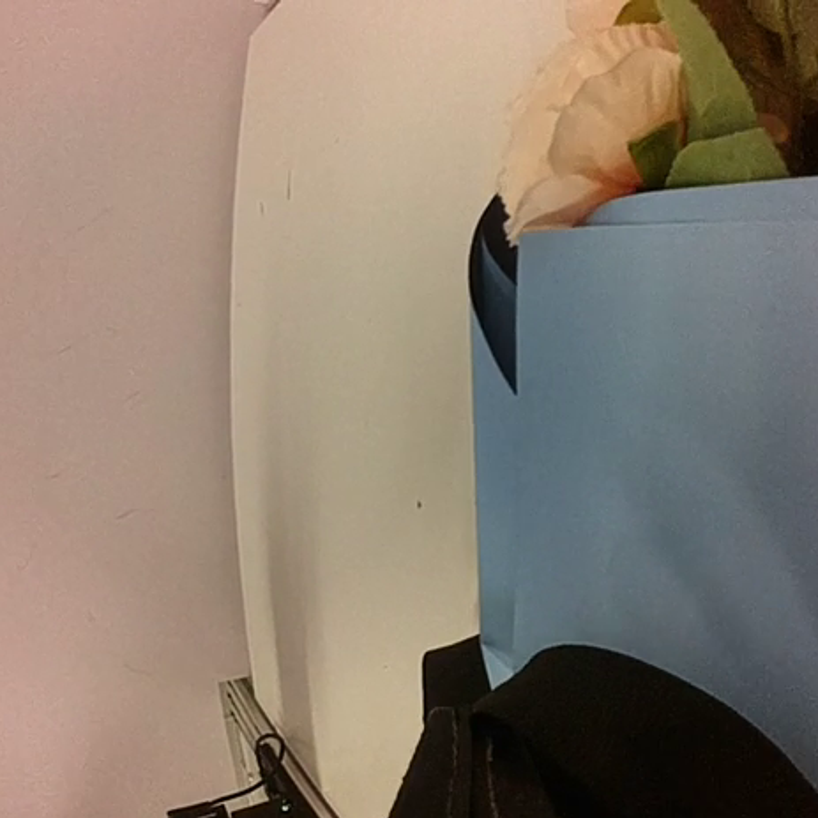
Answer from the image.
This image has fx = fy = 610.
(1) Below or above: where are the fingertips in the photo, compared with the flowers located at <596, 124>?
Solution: Below
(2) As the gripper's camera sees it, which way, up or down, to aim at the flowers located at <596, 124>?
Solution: Up
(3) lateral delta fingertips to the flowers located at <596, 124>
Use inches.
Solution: 0.9 in right
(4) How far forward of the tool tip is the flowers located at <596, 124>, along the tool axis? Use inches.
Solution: Approx. 2.4 in
